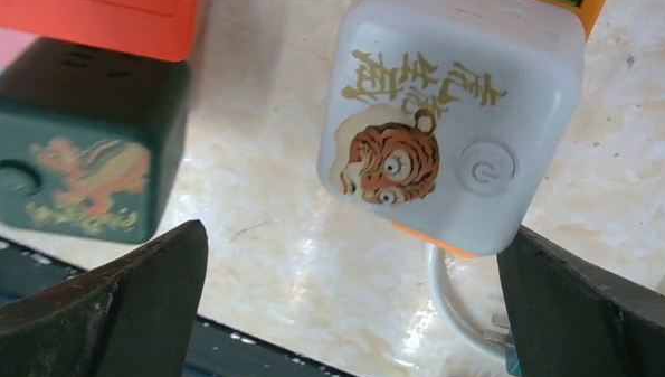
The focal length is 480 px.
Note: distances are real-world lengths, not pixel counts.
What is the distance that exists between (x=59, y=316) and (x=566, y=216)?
8.20 inches

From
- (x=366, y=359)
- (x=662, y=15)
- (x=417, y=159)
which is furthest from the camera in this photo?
(x=366, y=359)

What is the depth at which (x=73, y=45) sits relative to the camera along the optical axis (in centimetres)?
17.7

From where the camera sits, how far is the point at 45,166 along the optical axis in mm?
161

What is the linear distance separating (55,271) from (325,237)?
0.729 feet

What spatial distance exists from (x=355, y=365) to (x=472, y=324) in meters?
0.093

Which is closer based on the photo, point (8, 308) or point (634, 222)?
point (8, 308)

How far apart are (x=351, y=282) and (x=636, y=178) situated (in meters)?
0.161

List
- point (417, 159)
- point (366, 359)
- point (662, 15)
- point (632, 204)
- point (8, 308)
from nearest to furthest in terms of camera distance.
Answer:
point (8, 308) → point (417, 159) → point (662, 15) → point (632, 204) → point (366, 359)

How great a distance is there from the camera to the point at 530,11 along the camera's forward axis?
119mm

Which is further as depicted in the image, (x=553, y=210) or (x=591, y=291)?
(x=553, y=210)

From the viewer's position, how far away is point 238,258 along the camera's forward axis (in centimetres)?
30.5

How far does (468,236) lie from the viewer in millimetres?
118

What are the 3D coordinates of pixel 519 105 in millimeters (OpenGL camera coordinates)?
(40, 18, -100)

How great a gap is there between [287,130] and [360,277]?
3.94 inches

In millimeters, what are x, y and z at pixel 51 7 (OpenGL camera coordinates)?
(-71, 46, -125)

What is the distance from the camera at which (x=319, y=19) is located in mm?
202

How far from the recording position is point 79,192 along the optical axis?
168mm

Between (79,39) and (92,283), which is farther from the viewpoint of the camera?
(79,39)

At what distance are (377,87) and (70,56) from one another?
0.121 m

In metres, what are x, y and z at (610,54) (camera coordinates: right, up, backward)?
(0.107, 0.051, -0.175)

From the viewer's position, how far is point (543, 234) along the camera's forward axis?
0.756ft

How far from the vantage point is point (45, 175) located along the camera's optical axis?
163mm
